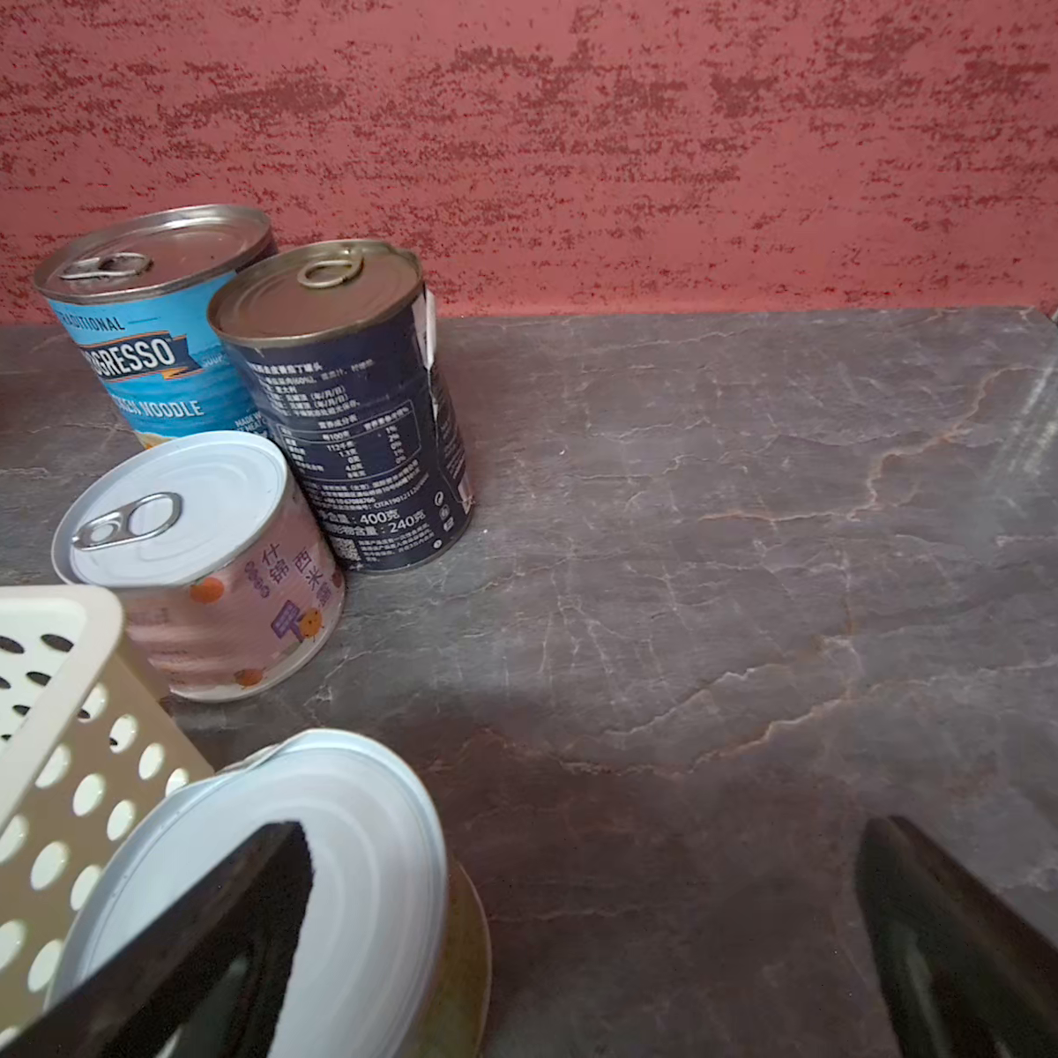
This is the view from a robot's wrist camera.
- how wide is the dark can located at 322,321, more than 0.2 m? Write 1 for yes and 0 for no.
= 0
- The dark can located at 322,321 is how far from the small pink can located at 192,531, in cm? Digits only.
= 7.9
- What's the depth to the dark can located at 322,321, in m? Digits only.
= 0.195
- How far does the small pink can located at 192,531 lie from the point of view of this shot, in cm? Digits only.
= 19.8
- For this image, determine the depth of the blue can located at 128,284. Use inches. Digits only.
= 8.6
